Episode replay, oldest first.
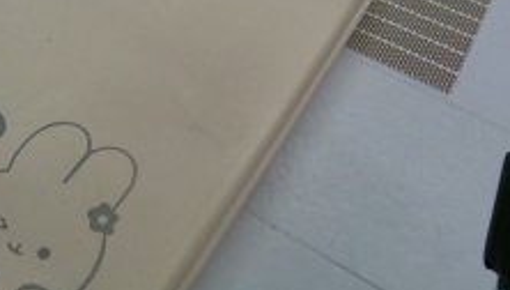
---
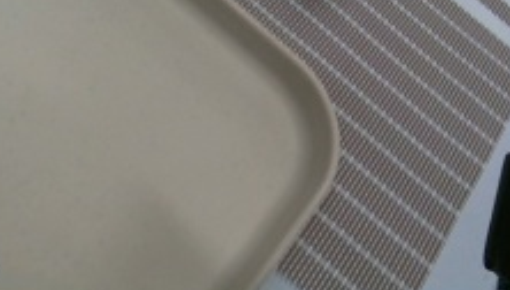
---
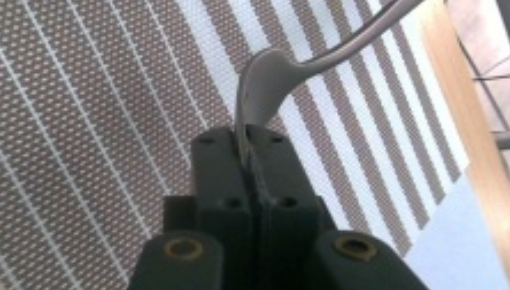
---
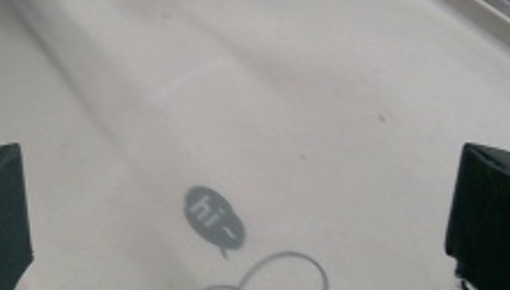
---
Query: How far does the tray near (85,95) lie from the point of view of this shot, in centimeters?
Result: About 23.6cm.
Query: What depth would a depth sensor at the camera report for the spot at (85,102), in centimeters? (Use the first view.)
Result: About 20.3cm.
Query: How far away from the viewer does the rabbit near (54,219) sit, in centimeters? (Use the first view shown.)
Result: About 17.7cm.
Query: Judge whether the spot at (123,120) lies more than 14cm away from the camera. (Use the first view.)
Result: Yes.
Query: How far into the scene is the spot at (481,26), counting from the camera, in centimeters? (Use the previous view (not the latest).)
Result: About 214.5cm.
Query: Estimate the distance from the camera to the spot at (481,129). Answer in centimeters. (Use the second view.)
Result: About 21.5cm.
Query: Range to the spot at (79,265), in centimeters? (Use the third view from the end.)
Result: About 13.8cm.
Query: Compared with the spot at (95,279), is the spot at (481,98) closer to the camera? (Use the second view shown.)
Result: No.
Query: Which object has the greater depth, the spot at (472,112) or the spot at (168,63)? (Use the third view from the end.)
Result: The spot at (472,112).
